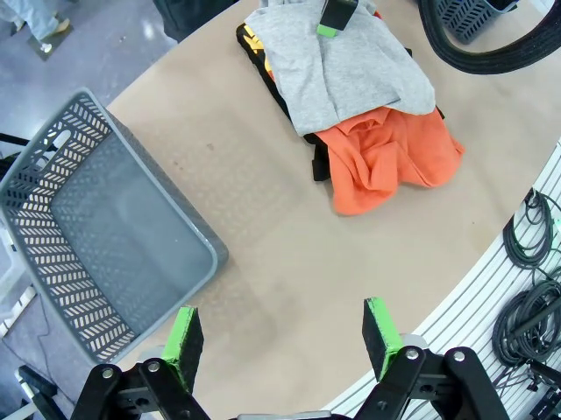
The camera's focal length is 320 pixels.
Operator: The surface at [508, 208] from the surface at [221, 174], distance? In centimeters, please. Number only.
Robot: 47.2
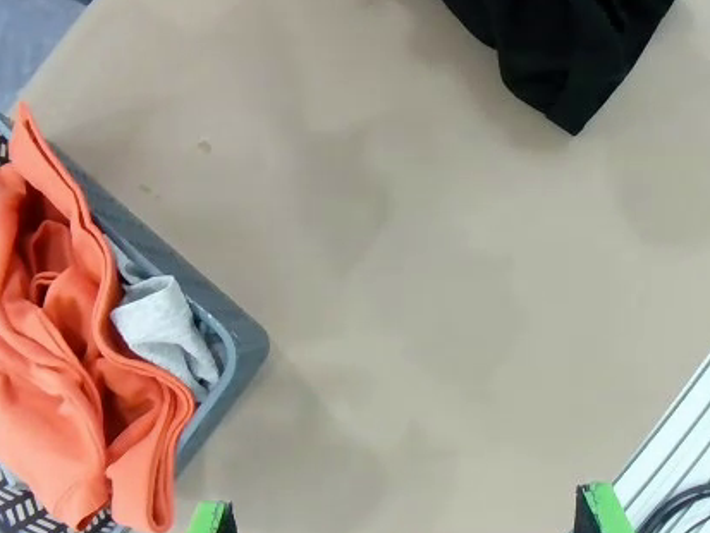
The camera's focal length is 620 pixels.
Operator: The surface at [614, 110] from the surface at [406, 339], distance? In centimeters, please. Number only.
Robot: 24.0
